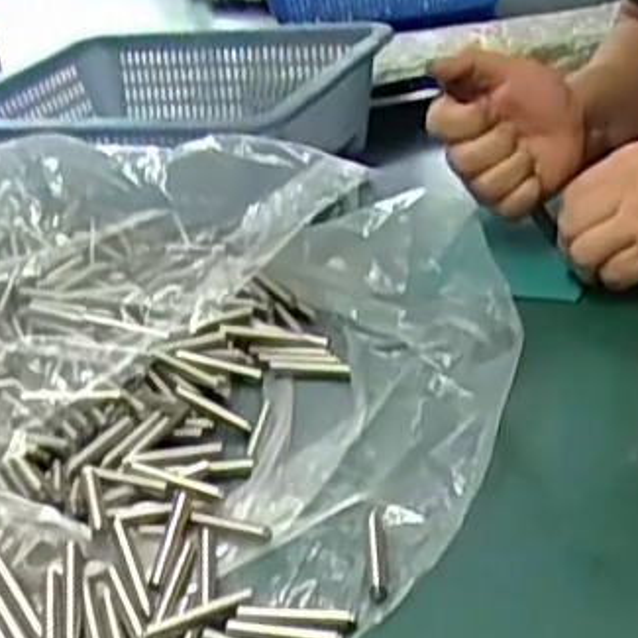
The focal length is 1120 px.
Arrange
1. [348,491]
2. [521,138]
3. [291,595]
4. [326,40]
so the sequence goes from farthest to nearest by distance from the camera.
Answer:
[326,40] > [521,138] > [348,491] > [291,595]

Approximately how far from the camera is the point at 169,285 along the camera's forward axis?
0.661 meters

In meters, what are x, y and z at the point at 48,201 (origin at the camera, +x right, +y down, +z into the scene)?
(-0.158, -0.068, 0.679)

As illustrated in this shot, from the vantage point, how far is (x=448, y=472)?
512 mm

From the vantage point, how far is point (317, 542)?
48.4cm

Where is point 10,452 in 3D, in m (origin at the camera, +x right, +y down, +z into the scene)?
(-0.152, 0.066, 0.563)

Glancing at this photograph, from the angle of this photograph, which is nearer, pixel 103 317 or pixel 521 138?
pixel 103 317

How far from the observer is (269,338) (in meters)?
0.641

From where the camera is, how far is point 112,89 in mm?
1008

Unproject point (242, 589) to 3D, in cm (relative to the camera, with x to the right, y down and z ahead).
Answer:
(-3.1, 11.1, 45.6)

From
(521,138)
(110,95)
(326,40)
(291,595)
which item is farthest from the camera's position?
(110,95)

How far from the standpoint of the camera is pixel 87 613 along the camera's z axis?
46.3cm

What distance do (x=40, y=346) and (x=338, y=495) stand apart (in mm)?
212

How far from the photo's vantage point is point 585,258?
0.645 meters

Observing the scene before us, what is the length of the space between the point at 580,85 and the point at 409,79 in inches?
10.33

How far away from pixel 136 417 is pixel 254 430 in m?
0.060

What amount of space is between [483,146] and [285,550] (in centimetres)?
31.3

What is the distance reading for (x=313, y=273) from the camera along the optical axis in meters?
0.684

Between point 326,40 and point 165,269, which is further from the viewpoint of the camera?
point 326,40

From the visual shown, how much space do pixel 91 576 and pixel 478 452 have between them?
7.13 inches

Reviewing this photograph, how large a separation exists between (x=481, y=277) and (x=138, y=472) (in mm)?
195

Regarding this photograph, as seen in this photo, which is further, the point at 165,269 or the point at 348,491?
the point at 165,269

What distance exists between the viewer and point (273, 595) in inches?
18.14
